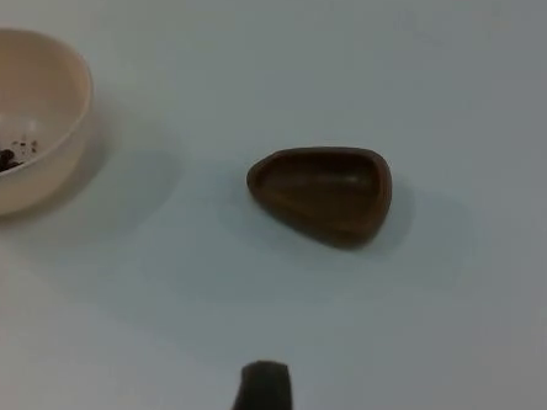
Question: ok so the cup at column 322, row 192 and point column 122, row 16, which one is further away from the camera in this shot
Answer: Point column 122, row 16 is the more distant one.

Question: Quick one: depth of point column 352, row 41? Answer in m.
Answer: Approximately 0.621 m.

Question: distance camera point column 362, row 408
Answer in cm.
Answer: It's roughly 41.3 cm from the lens.

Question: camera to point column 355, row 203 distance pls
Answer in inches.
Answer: Looks like 19.3 in.

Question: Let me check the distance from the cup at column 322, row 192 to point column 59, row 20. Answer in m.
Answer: Straight line: 0.295 m.

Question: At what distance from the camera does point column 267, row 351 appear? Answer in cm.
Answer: It's roughly 43.4 cm from the lens.

